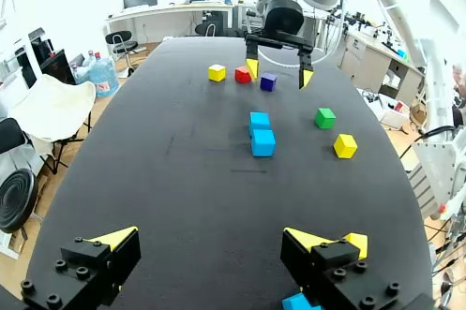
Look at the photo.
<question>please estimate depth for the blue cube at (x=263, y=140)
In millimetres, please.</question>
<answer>283</answer>
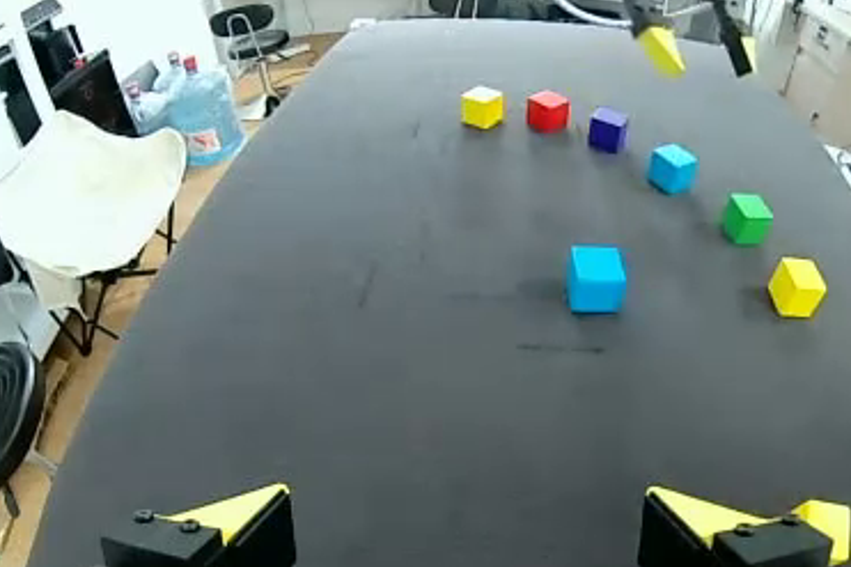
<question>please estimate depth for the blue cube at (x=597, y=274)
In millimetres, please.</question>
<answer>283</answer>
